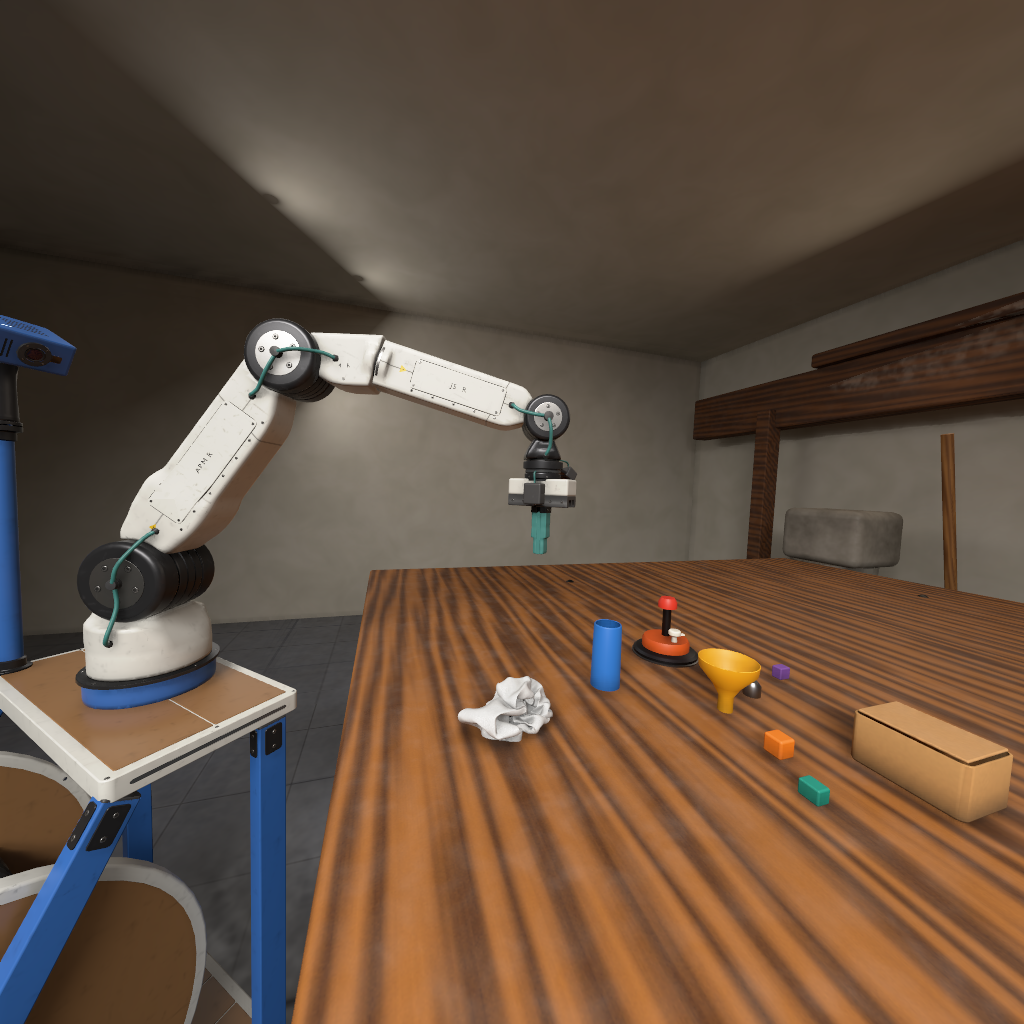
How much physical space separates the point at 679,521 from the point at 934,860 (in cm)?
433.6

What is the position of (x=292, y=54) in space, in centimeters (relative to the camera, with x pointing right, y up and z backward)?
(-77.2, 160.9, -137.9)

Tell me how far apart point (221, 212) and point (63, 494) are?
7.606ft

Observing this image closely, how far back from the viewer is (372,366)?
24.79 inches

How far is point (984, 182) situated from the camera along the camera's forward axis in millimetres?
1822

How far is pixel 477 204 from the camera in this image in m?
2.082

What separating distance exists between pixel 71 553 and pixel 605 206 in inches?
167.43

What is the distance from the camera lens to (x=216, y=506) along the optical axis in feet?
2.095

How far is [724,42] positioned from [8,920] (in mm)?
2509

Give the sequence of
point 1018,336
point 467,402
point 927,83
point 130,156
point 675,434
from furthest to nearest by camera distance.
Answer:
point 675,434 > point 1018,336 > point 130,156 > point 927,83 > point 467,402

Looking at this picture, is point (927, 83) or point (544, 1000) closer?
point (544, 1000)

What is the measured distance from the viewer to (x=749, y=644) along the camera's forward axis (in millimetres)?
1055

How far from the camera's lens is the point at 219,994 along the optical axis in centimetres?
78.8

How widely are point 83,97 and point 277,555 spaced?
265.9 cm

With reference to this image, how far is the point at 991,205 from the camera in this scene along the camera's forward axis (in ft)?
6.433

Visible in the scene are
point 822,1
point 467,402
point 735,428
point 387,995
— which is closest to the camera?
point 387,995

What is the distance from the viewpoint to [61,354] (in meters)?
0.683

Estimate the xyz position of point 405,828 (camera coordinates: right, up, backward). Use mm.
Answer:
(-124, -367, -455)

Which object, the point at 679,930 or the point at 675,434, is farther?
the point at 675,434

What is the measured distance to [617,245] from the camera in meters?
2.387

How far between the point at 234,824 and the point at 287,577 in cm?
224.2

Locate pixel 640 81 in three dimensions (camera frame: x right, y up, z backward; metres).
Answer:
(0.468, 1.568, -1.428)

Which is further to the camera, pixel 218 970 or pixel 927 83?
pixel 927 83
